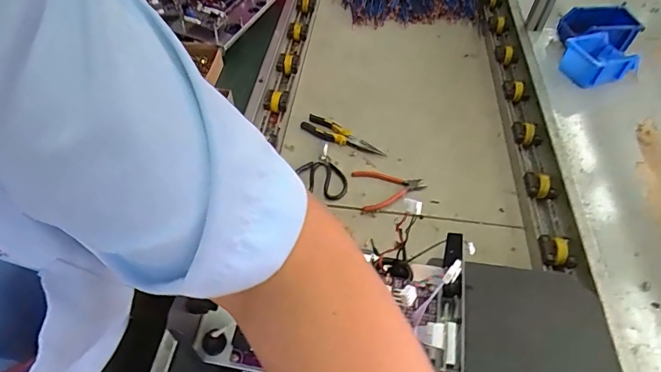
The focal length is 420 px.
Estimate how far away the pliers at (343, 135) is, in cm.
94.5
